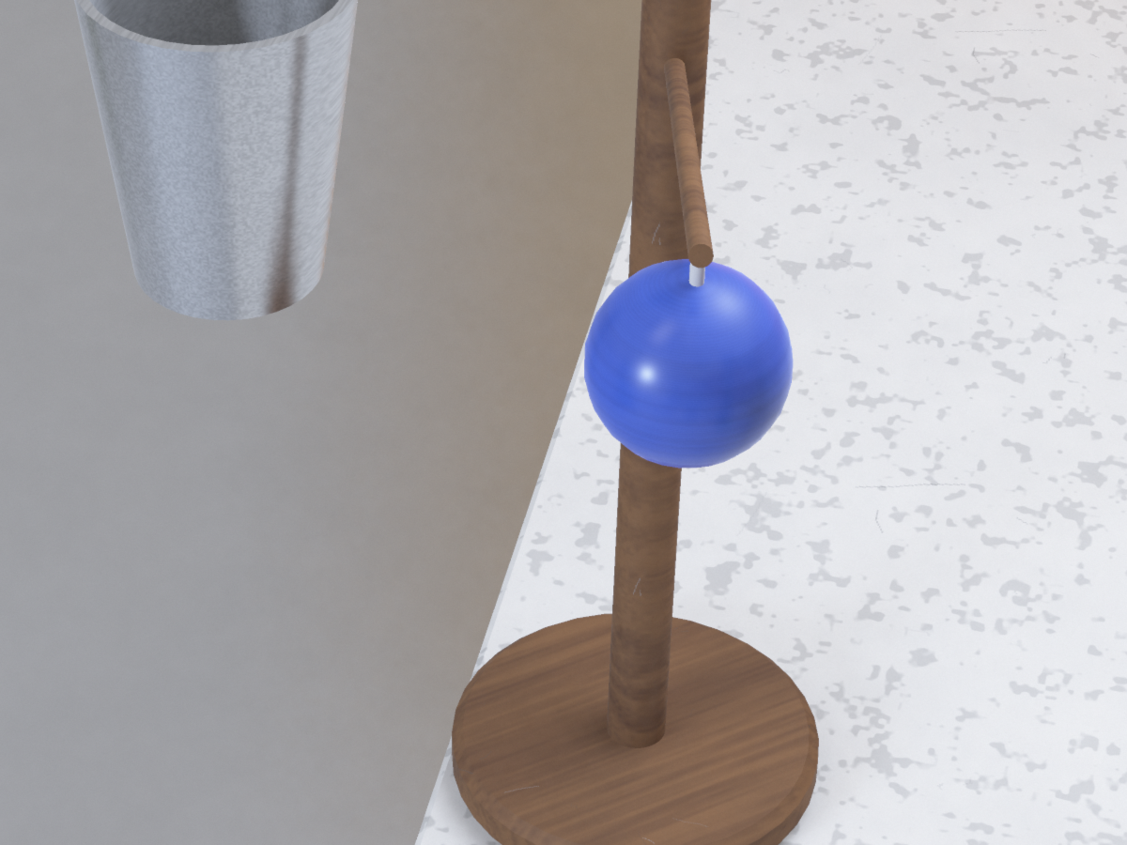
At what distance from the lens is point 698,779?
93.2cm

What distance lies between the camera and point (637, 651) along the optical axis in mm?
918

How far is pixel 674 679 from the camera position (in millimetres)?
963

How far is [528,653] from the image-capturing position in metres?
0.970

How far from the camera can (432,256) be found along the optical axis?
88.08 inches

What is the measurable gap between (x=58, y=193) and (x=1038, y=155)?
3.917 feet

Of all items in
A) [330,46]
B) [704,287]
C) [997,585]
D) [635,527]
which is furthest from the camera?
[997,585]

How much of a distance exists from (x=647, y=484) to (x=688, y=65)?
0.129 m

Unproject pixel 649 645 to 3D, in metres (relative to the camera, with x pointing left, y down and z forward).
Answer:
(-0.023, 0.060, 0.917)

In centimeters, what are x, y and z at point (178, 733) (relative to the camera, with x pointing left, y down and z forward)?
(21.3, 17.3, 187.5)

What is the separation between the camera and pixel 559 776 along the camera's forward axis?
0.931m

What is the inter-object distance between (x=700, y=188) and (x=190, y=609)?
1288 mm

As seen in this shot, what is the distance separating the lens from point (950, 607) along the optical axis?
1012 mm

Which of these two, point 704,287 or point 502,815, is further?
point 502,815

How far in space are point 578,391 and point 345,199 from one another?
1214 mm

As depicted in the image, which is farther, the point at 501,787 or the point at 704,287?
the point at 501,787

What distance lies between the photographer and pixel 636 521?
2.922ft

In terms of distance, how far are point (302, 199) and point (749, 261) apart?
0.314 m

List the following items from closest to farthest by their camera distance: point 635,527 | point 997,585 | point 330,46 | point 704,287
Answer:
point 704,287, point 330,46, point 635,527, point 997,585

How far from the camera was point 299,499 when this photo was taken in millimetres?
2037

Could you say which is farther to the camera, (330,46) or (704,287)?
(330,46)

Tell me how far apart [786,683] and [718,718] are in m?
0.025

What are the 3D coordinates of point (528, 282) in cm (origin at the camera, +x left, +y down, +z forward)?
(2.3, -9.2, 221.8)
